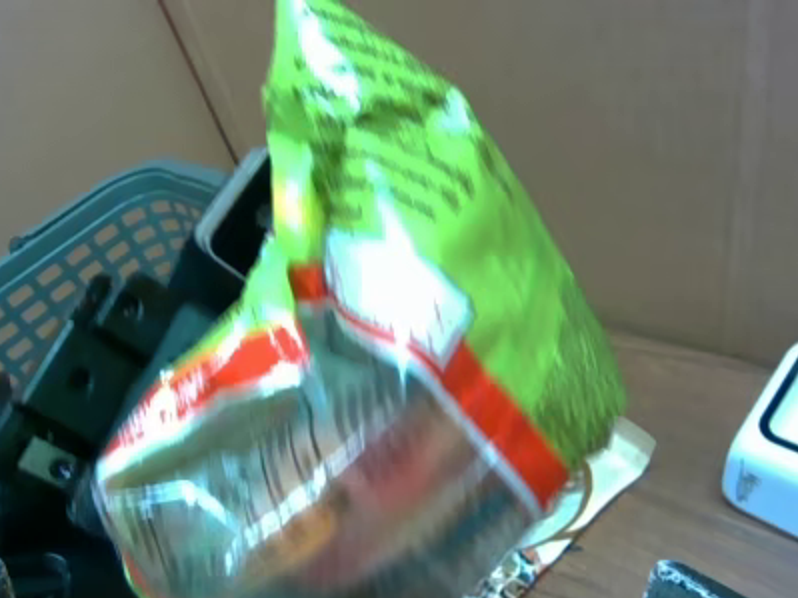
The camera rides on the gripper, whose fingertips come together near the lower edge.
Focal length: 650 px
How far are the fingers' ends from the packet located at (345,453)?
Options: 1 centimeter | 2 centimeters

2 centimeters

